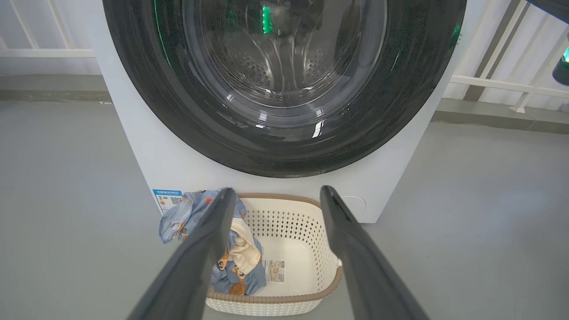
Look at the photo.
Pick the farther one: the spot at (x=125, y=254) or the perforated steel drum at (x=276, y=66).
The spot at (x=125, y=254)
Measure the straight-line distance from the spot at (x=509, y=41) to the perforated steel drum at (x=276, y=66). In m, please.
1.306 metres
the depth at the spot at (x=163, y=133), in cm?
41.1 centimetres
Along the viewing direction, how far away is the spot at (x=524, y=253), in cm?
57.8 centimetres
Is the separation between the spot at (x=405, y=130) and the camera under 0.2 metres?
Nope
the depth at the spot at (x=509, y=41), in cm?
98.9 centimetres
